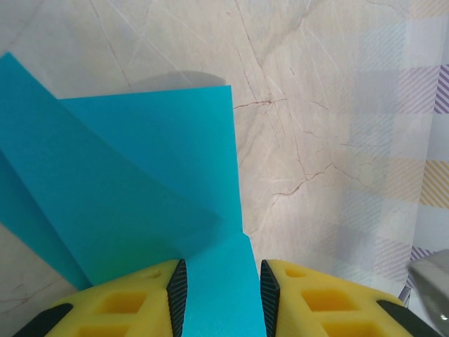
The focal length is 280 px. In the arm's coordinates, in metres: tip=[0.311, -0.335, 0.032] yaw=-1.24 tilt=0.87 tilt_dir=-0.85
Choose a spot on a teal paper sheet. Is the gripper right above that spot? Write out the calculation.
Teal paper sheet: at (164, 144)
Where the gripper would land: (196, 261)
Gap right in the image ≈ -0.013 m
Gap up in the image ≈ 0.043 m
Image right, in the arm's axes = (cos(yaw), sin(yaw)) = (cos(-1.24), sin(-1.24)) = (0.325, -0.946)
Image up, in the arm's axes = (-sin(yaw), cos(yaw)) = (0.946, 0.325)
Move = gap right × image right + gap up × image up = -0.013 × (0.325, -0.946) + 0.043 × (0.946, 0.325) = (0.036, 0.026) m
New position = tip + move = (0.311, -0.335) + (0.036, 0.026) = (0.347, -0.309) m
Distance to move = √(0.036² + 0.026²) = 0.044 m
Lined up (within 0.02 m)? 0.044 ≥ 0.02, so no
